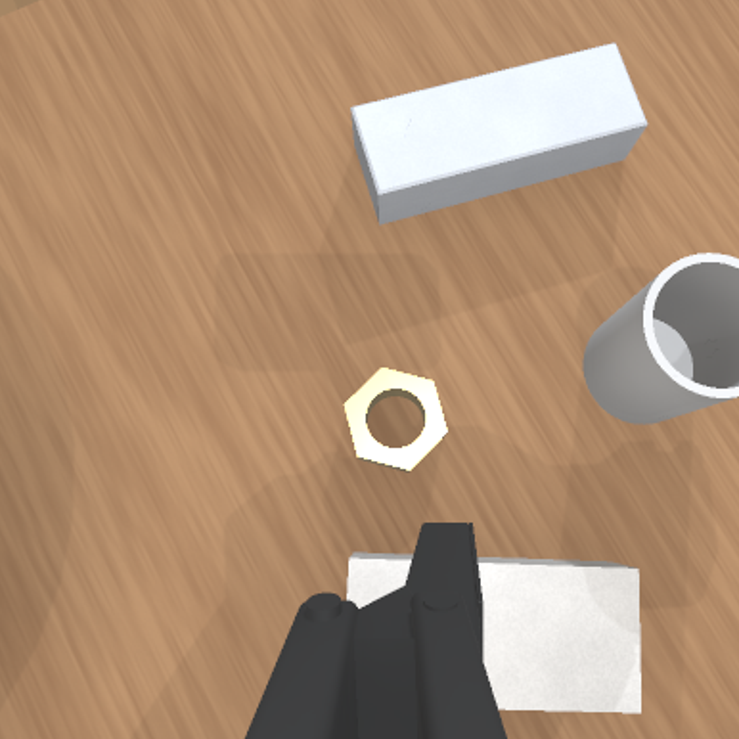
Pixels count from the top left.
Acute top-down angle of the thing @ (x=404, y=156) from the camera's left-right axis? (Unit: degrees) About 16°.
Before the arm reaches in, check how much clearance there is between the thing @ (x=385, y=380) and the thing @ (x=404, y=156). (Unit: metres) About 0.048 m.
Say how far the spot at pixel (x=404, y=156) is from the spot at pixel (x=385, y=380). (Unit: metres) About 0.064 m.
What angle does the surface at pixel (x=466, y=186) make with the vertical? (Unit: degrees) About 0°.
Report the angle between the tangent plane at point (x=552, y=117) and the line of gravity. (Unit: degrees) About 90°.
